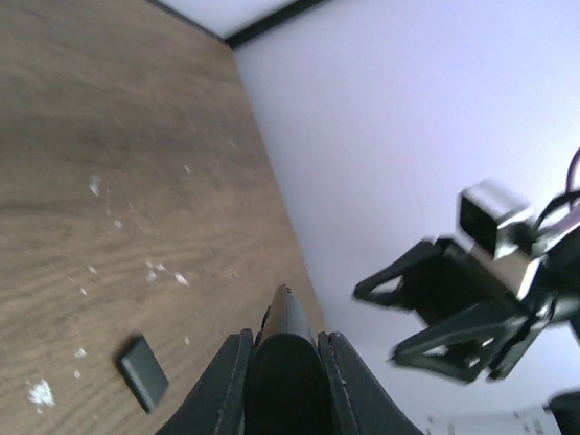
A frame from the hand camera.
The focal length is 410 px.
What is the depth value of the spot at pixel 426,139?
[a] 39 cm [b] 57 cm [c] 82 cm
c
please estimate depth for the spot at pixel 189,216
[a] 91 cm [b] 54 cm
b
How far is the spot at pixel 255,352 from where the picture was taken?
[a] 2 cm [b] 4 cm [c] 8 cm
c
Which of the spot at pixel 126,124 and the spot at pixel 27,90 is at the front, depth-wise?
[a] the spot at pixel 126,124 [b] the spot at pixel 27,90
b
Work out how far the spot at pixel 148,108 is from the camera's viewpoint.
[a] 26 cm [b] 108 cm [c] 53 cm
c
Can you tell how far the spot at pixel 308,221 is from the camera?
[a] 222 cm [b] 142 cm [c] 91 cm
c
